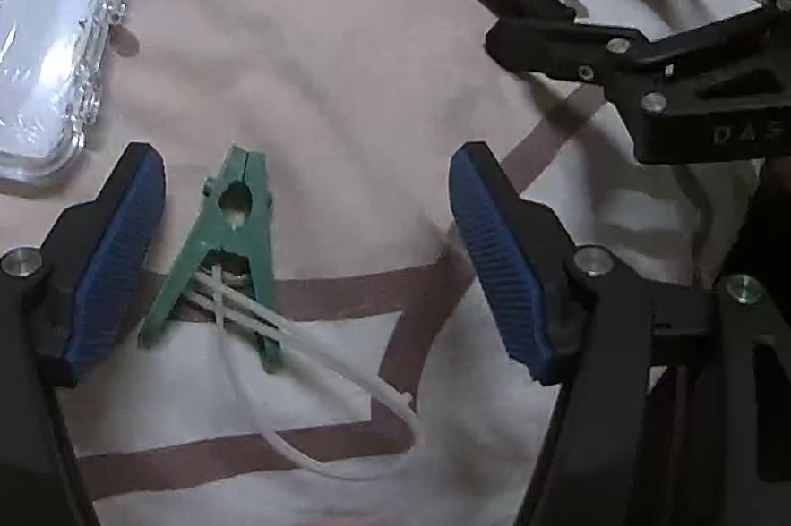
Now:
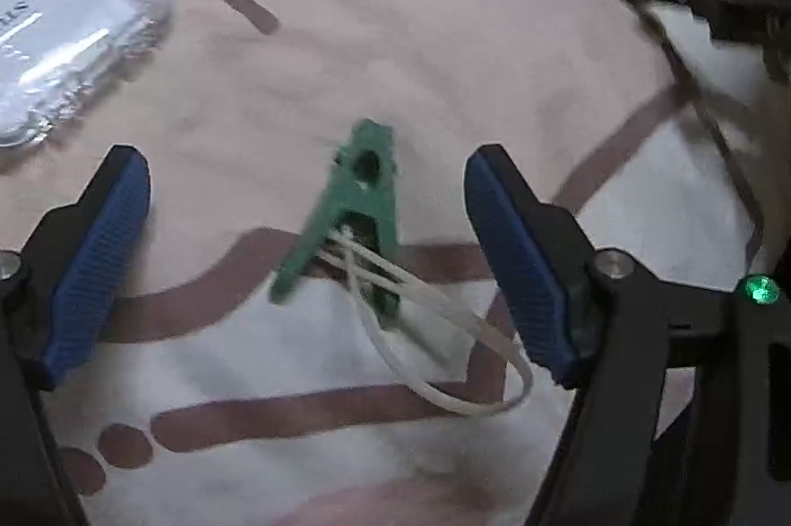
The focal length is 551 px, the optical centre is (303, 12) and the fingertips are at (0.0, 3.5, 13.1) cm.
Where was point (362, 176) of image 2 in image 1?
[232, 209]
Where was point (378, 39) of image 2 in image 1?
[249, 52]
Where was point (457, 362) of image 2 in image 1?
[355, 403]
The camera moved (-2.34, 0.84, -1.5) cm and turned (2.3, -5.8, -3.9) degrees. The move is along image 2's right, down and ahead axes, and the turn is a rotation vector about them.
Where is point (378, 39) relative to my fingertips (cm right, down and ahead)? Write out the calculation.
Same point in image 1: (249, 52)
Lens distortion: small
With the camera's turn undone = (249, 52) rotated by (-2.3, 5.8, 3.9) degrees = (301, 72)
Parallax in x = 301 - 378 = -77 px
Pixels from centre = 301 - 303 = -2 px
Depth = (focal length * move right - pixels from centre * move ahead) / parallax = (551 * (-2.34) - (-2) * (-1.5)) / (-77) = (-1289.34 - 3) / (-77) = -1292.34 / (-77) = 16.8 cm
Right of the camera = (x - centre x) * depth / focal length = (378 - 303) * 16.8 / 551 = 2.3 cm
Down from the camera = (y - centre y) * depth / focal length = (39 - 12) * 16.8 / 551 = 0.8 cm
From the fingertips = (right, down, depth) - fingertips = (2.3, 0.8, 16.8) - (0.0, 3.5, 13.1) = (2.3, -2.7, 3.7) cm
Between the fingers? no
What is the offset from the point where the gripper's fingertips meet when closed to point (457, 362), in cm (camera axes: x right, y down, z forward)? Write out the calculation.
Same point in image 1: (355, 403)
Lens distortion: too large to triangulate
Depth by eye: about 11.7 cm
Right of the camera: about 4.0 cm
Down from the camera: about 9.0 cm
From the fingertips = (right, down, depth) - fingertips = (4.0, 9.0, 11.7) - (0.0, 3.5, 13.1) = (4.0, 5.5, -1.4) cm
Between the fingers? no
